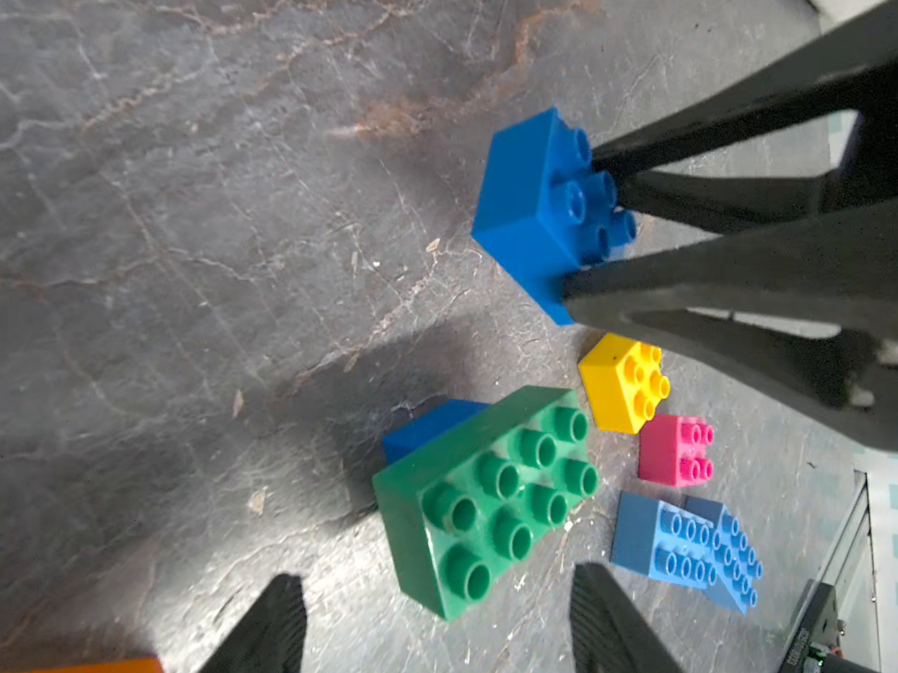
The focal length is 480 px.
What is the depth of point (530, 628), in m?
0.189
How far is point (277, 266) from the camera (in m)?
0.128
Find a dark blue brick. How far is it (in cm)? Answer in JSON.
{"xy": [429, 423], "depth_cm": 14.8}
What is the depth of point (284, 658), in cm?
9.0
